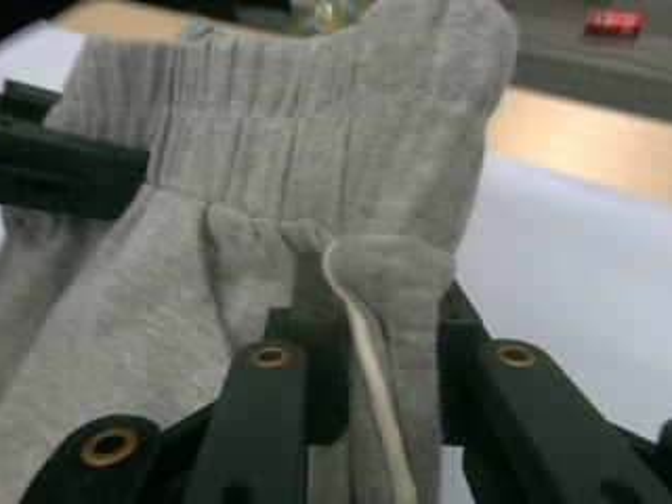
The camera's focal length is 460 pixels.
Q: The white drawstring located at 372,368 closer than the grey cloth located at 299,137? Answer in JSON.
A: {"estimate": true}
Q: The spot at 370,116 closer than the spot at 284,99? Answer in JSON.
A: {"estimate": true}
Q: The spot at 22,97 closer than the spot at 324,271? Answer in JSON.
A: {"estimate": false}
